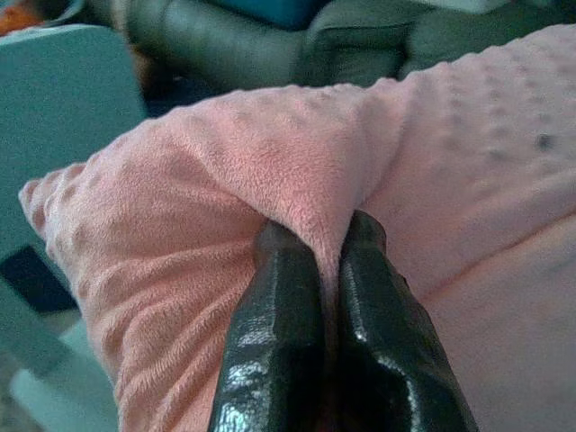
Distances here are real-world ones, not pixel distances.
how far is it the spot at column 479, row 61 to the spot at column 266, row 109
15.3 centimetres
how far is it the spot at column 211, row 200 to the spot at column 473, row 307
7.9 centimetres
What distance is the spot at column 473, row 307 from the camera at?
9.8 centimetres
